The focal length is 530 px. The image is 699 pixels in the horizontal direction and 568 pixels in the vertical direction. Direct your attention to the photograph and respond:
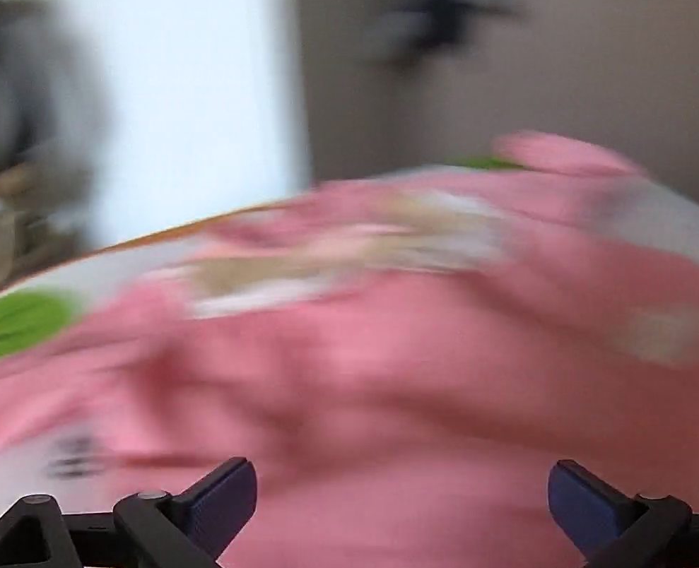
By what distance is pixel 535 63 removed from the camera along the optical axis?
1.083 m

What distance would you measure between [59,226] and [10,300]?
2.290ft

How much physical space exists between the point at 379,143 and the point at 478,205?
75.3 centimetres

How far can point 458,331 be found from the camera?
0.265 meters

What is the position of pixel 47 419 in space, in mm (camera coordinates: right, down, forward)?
(-168, 69, 251)

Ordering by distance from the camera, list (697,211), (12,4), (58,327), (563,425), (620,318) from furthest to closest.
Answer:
1. (12,4)
2. (697,211)
3. (58,327)
4. (620,318)
5. (563,425)

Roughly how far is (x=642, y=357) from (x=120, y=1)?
3.131 ft

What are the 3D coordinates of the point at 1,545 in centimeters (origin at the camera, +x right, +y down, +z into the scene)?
(-6.1, 4.2, 6.8)

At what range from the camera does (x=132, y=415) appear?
9.04 inches

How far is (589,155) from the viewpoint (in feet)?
1.539

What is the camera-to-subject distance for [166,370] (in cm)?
25.2

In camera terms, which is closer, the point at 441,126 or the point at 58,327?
the point at 58,327

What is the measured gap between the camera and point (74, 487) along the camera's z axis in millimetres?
215

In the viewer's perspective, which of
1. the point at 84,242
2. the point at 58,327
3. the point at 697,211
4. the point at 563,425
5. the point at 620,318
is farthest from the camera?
the point at 84,242

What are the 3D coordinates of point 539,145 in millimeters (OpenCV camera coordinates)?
(191, -146, 509)

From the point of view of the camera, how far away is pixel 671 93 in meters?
0.988

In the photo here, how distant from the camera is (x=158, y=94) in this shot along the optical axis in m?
0.860

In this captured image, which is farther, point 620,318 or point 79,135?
point 79,135

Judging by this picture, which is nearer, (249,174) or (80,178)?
(249,174)

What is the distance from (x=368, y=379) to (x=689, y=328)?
0.200 m

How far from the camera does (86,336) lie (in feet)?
1.000

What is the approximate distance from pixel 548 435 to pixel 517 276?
123 mm

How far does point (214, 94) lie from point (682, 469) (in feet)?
2.729
